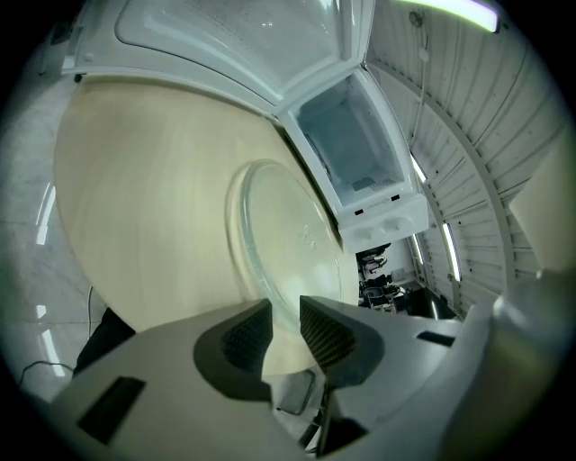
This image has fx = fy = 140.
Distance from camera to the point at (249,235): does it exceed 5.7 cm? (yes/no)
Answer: Yes
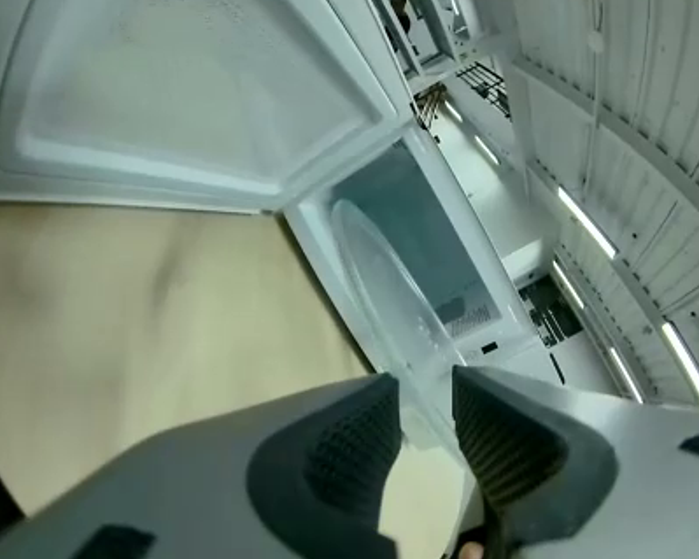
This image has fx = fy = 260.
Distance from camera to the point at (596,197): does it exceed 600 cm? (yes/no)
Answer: No
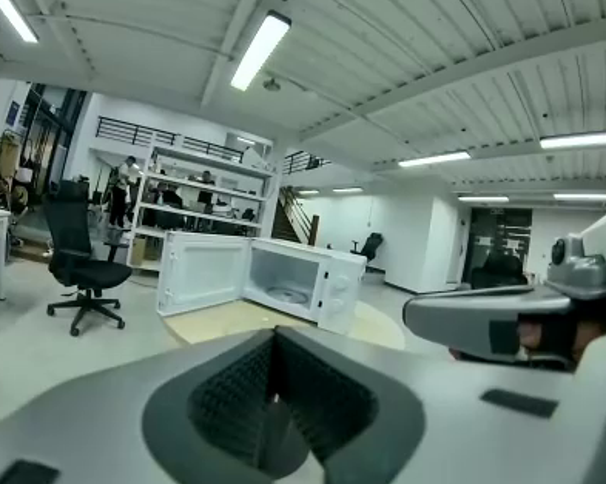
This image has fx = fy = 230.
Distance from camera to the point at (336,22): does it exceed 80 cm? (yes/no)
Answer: Yes
